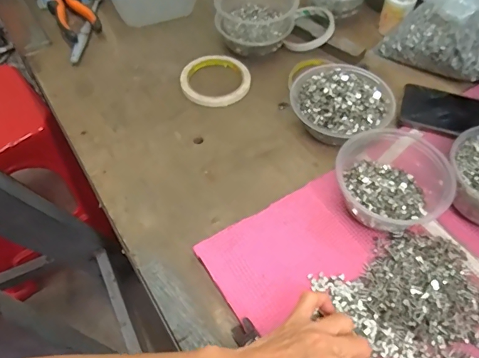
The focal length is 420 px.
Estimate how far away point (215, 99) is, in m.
0.59
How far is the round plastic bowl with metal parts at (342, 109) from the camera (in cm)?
52.3
